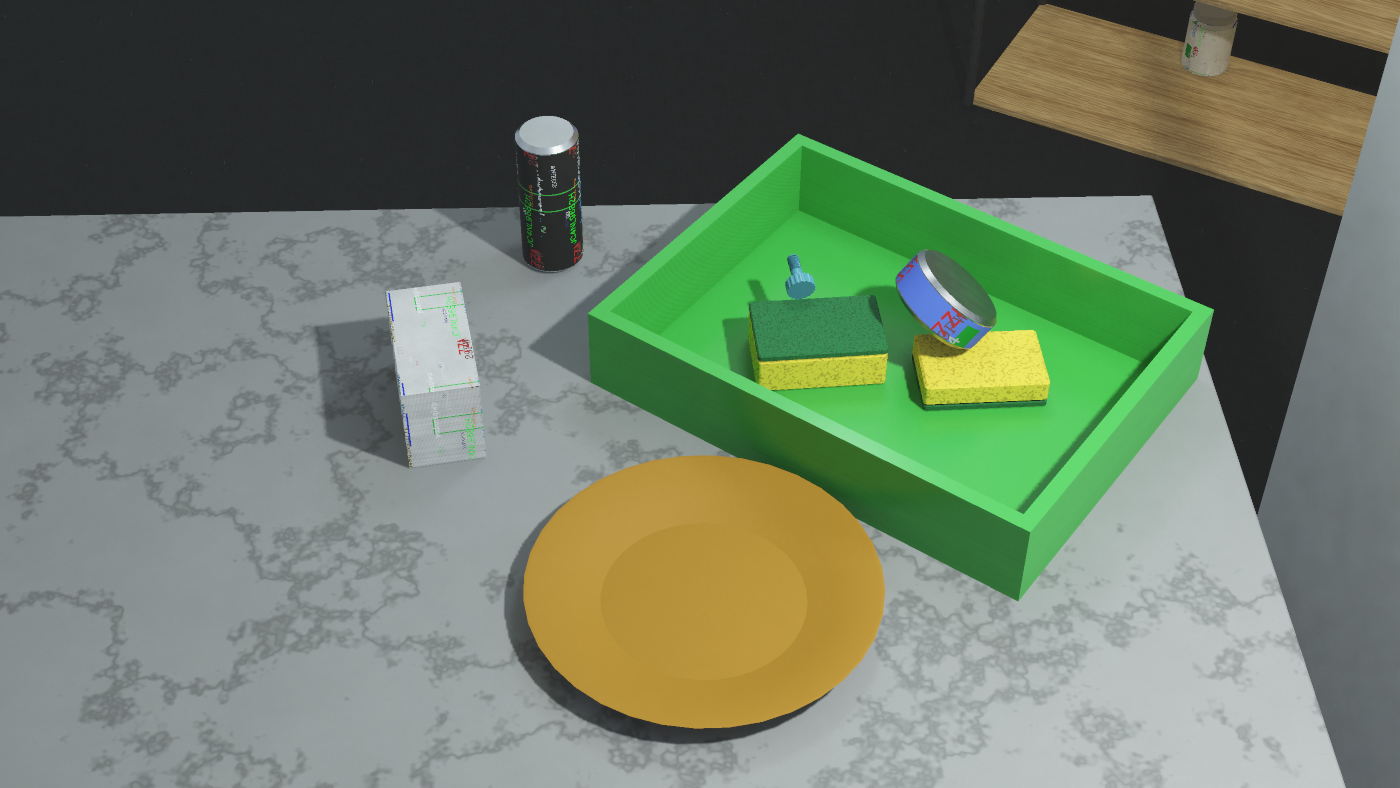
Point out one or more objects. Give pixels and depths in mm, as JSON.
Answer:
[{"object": "plate", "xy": [704, 591], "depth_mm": 1496}, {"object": "can", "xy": [549, 193], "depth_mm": 1703}]

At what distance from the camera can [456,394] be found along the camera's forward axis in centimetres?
154.9

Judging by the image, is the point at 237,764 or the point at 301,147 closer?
the point at 237,764

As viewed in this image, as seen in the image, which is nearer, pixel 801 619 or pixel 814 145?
pixel 801 619

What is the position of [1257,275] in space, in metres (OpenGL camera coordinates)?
(0.793, 0.169, -2.890)

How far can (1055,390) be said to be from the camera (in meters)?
1.66

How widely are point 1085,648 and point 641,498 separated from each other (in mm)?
350

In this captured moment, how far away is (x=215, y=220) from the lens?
5.960ft

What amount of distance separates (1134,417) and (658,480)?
368 mm

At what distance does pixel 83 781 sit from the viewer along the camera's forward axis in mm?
1374

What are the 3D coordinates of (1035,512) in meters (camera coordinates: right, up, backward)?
(0.241, -0.085, -1.459)

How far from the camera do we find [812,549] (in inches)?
59.86

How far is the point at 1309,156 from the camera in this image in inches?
121.28

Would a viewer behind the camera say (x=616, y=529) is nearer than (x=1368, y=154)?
Yes

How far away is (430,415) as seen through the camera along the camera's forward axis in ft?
5.11

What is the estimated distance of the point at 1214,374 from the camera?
2738 mm

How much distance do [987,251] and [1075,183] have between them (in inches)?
54.22

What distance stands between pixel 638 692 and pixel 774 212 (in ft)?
1.76
